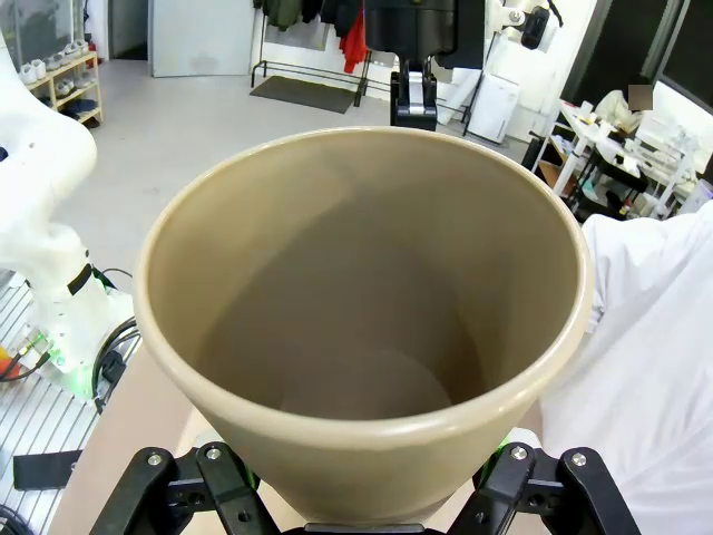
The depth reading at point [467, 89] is 3.34 meters.
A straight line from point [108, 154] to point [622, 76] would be 4.40 meters long.
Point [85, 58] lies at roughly 2.12 meters from the camera.
